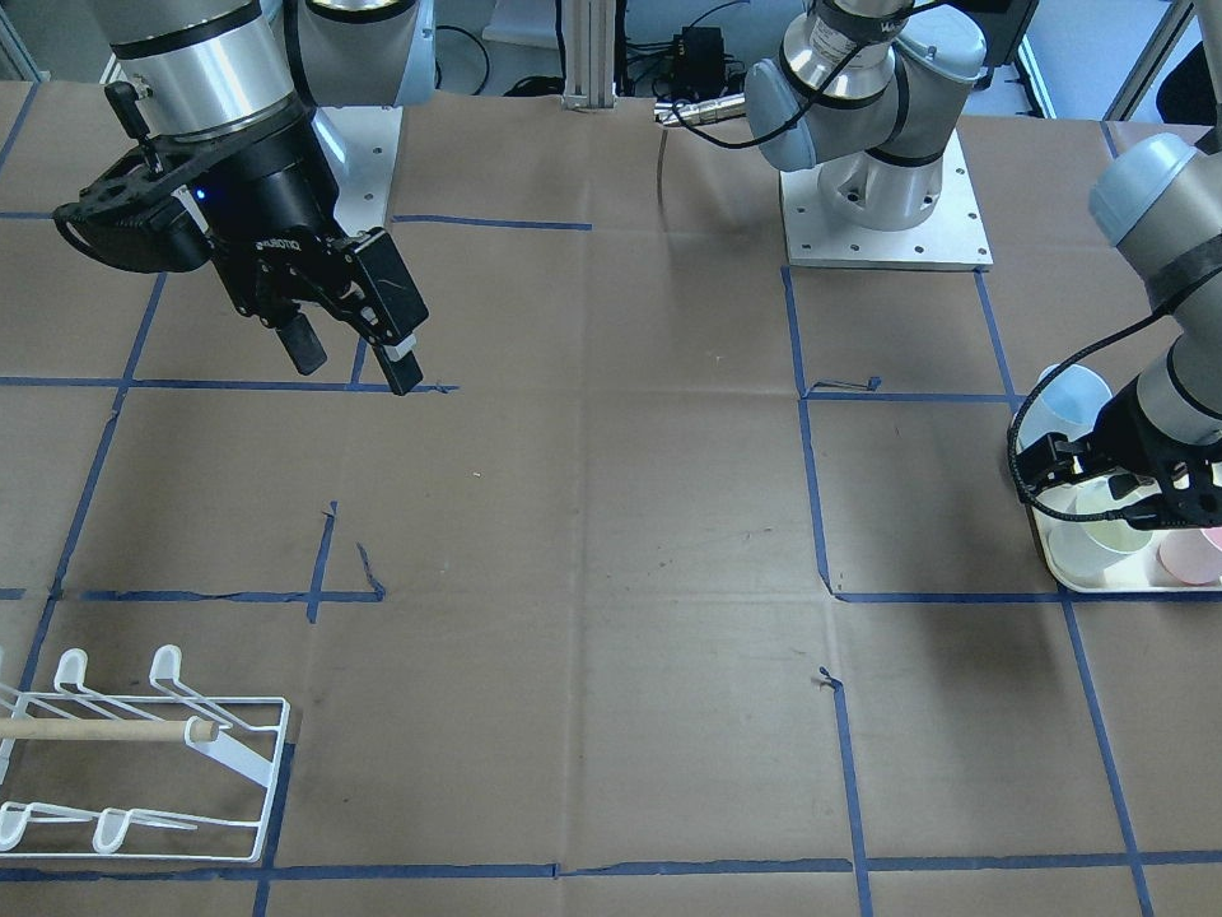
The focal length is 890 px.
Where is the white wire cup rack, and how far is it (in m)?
(166, 773), 0.757 m
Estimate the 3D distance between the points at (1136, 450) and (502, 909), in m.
0.621
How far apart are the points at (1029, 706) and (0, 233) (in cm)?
124.2
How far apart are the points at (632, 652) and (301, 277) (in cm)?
46.4
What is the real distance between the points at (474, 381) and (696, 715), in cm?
43.2
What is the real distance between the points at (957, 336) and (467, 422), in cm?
57.2
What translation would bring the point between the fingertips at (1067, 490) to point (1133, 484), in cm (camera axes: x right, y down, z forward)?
4.8, -0.7, -2.5
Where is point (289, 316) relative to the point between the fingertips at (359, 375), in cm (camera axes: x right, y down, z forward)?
-4.6, -3.8, -0.2
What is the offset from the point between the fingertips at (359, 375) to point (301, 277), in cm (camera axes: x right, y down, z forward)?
-0.9, -4.9, -7.6
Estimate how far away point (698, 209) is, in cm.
110.4
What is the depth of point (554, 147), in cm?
115.7
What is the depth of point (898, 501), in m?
0.922
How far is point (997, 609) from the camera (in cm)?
86.7
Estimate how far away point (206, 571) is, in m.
0.848
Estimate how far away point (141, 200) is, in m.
0.427
